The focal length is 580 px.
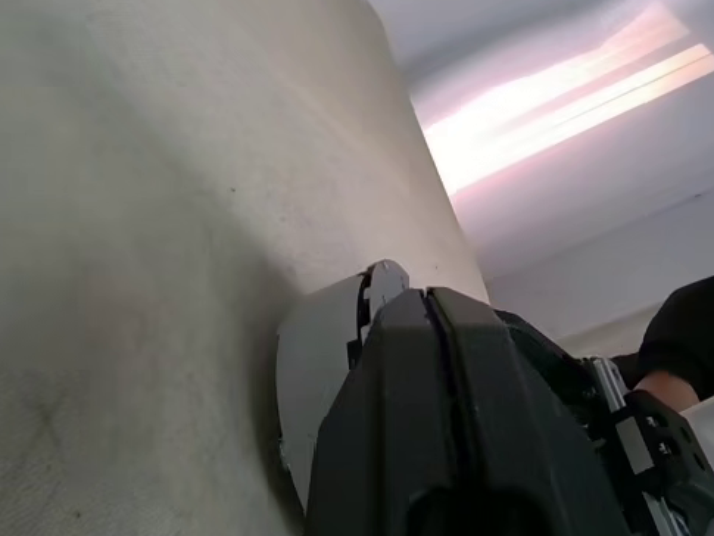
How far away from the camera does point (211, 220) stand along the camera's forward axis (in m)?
0.196

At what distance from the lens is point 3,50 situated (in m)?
0.147

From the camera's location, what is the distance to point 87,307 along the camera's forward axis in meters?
0.130

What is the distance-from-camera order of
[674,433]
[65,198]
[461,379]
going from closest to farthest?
[461,379]
[65,198]
[674,433]

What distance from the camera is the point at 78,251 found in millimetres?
136

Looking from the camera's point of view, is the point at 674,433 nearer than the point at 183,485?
No

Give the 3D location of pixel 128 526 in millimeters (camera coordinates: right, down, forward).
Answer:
(-44, 50, 114)

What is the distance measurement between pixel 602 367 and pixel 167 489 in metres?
0.165

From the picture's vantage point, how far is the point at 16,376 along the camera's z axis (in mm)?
109

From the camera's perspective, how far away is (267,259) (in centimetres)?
21.8

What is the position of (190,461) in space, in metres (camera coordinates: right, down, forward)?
(-0.038, 0.044, 0.135)

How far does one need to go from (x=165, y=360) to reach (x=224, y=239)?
0.062 metres

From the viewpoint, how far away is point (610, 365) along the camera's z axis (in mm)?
223

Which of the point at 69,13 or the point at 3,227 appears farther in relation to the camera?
the point at 69,13

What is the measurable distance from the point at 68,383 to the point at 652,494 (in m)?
0.176

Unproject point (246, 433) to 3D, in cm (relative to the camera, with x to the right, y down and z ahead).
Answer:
(-2.9, 4.4, 15.7)

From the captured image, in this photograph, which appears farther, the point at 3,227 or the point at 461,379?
the point at 3,227

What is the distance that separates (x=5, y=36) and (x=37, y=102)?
0.020m

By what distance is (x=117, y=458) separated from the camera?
0.119m

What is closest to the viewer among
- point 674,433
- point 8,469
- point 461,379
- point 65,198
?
point 461,379

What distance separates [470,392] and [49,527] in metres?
0.082

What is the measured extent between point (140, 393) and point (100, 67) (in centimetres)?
10.9

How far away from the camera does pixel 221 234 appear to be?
19.7 centimetres
